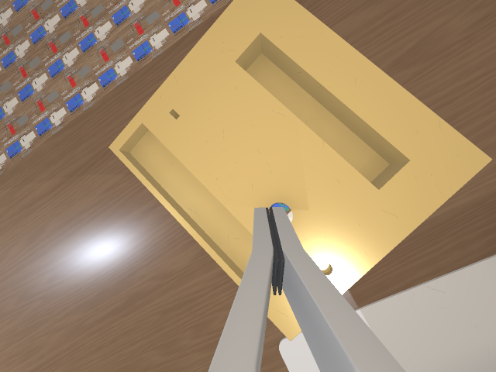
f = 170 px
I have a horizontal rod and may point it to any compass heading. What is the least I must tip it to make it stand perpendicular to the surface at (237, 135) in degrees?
90
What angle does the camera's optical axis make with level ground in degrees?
83
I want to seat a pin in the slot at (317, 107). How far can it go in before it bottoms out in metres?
0.020
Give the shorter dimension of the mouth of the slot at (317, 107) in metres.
0.029
